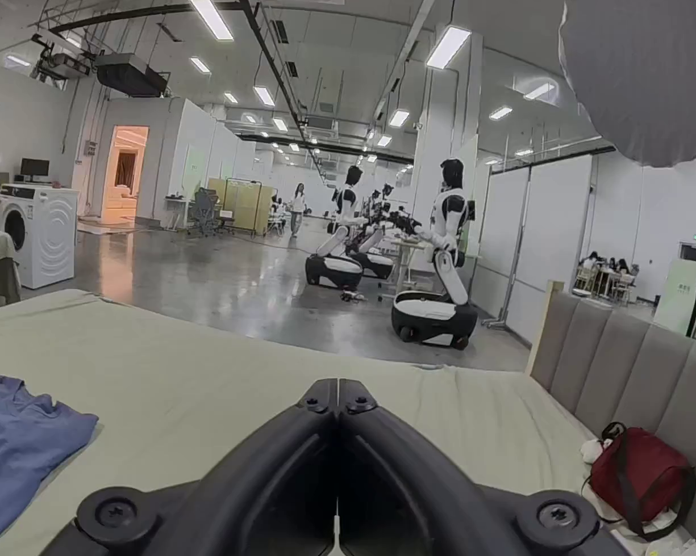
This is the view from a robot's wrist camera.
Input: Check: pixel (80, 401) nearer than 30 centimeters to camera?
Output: No.
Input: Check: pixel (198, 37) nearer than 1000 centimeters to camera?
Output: Yes.
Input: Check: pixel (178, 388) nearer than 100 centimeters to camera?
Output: Yes.
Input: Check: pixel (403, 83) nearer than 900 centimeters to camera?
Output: Yes.
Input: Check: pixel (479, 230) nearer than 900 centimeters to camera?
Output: Yes.
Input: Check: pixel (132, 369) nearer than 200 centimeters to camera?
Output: Yes.
